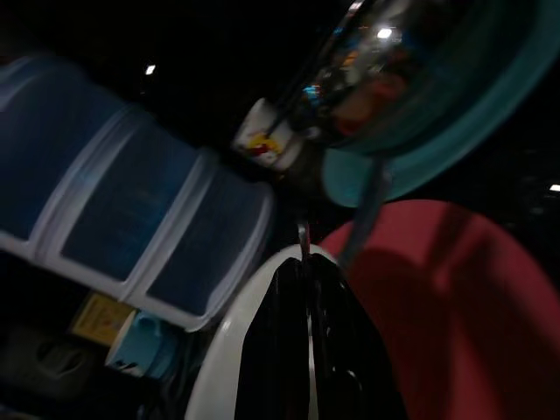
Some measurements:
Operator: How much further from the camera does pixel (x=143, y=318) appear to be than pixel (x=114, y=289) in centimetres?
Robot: Roughly 12.0 cm
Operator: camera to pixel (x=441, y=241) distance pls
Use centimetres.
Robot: Roughly 17.7 cm
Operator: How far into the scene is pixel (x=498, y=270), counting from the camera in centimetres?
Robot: Roughly 14.1 cm
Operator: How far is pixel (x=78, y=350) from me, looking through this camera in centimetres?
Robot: Roughly 55.3 cm
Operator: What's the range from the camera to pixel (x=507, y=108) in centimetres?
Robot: Roughly 19.0 cm
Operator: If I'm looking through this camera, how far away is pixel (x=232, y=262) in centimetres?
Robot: Roughly 45.7 cm
